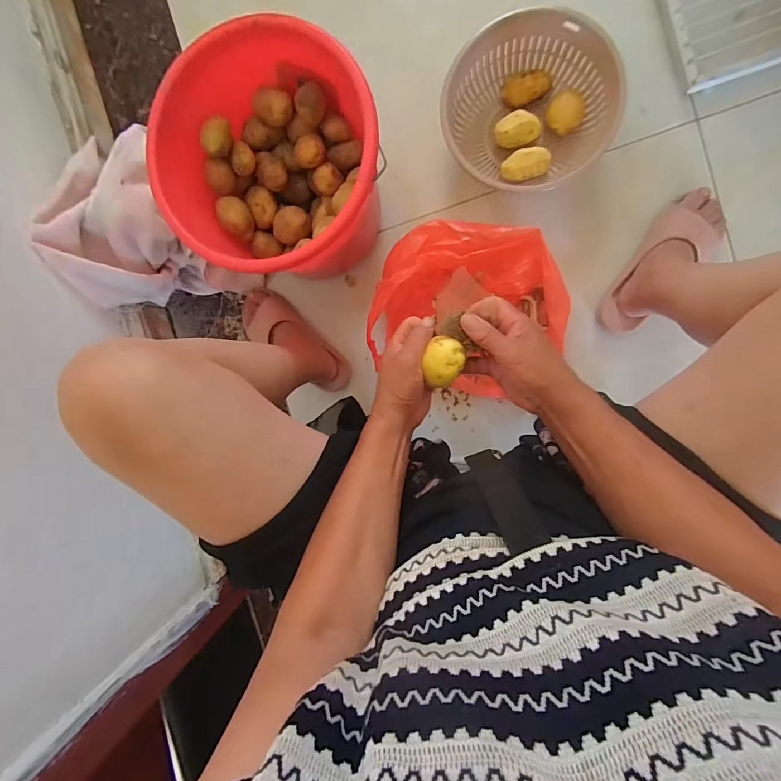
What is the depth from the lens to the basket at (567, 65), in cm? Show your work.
Edges: (440, 99), (626, 99)
True size across the view ≈ 29.4 cm
Size in the image = 626 - 440 = 186 px
Focal length ≈ 410 px
Distance = focal length * true size / size in the image = 410 * 29.4 / 186 = 64.8 cm
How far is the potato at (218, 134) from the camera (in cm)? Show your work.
Edges: (216, 116), (216, 158)
True size across the view ≈ 5.8 cm
Size in the image = 158 - 116 = 42 px
Distance = focal length * true size / size in the image = 410 * 5.8 / 42 = 56.6 cm
